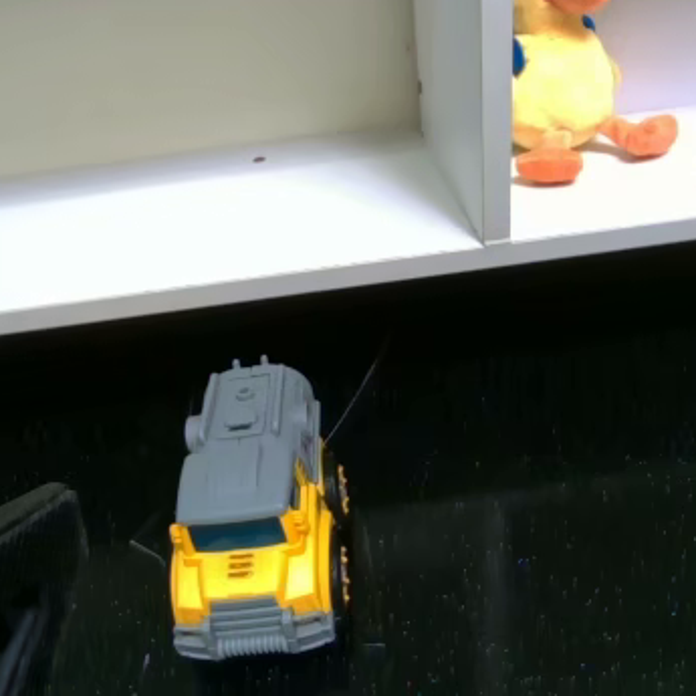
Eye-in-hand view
from the camera's view, the yellow duck plush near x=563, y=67 is, relative to the truck, on the right.
In image terms, the vertical direction the yellow duck plush must move to reach the truck is down.
With the yellow duck plush as reference, camera depth of the truck: closer.
